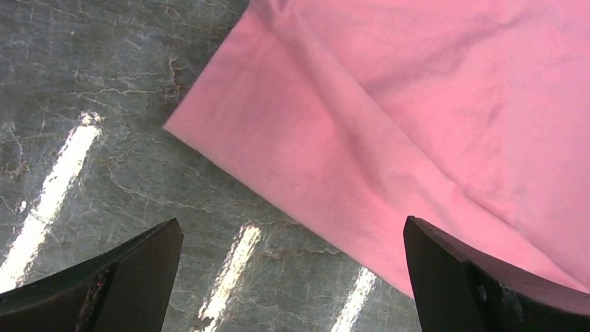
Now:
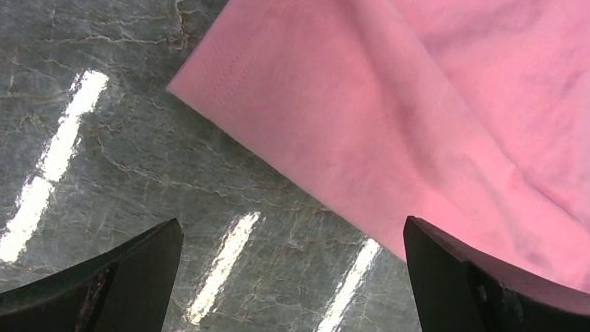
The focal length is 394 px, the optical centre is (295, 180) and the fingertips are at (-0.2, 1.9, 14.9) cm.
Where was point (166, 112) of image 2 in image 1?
[162, 145]
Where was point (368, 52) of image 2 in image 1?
[320, 95]
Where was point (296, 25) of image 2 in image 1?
[263, 76]
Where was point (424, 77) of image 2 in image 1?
[364, 112]
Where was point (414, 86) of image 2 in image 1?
[357, 119]
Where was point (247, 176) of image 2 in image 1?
[228, 196]
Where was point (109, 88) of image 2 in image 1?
[118, 128]
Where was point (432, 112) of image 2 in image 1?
[374, 139]
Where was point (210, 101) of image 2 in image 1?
[197, 135]
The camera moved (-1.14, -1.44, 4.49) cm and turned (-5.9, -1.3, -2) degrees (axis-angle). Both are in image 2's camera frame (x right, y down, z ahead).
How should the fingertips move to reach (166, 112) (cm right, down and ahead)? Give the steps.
Same point in image 1: (162, 145)
Lens distortion: small, but the parallax is too slight for a reliable depth
Depth ≈ 17.5 cm
Right of the camera = (x − centre x) × depth / focal length = (166 − 295) × 17.5 / 394 = -5.7 cm
Down from the camera = (y − centre y) × depth / focal length = (112 − 180) × 17.5 / 394 = -3.0 cm
From the fingertips = (right, down, depth) − fingertips = (-5.7, -3.0, 17.5) − (-0.2, 1.9, 14.9) = (-5.5, -4.9, 2.6) cm
Between the fingers? no
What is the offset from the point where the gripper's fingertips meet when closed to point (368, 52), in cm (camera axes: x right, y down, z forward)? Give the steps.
Same point in image 1: (320, 95)
Lens distortion: small
Corrected for the turn = (320, 95) rotated by (5.9, 1.3, 2) degrees = (334, 52)
Shift in x = 334 − 368 = -34 px
Pixels from centre = 334 − 295 = 39 px
Depth = (focal length × move right − pixels from centre × move ahead) / shift = (394 × (-1.14) − 39 × 4.49) / (-34) = (-449.16 − 175.11) / (-34) = -624.27 / (-34) = 18.4 cm
Right of the camera = (x − centre x) × depth / focal length = (368 − 295) × 18.4 / 394 = 3.4 cm
Down from the camera = (y − centre y) × depth / focal length = (52 − 180) × 18.4 / 394 = -6.0 cm
From the fingertips = (right, down, depth) − fingertips = (3.4, -6.0, 18.4) − (-0.2, 1.9, 14.9) = (3.6, -7.9, 3.5) cm
Between the fingers? no
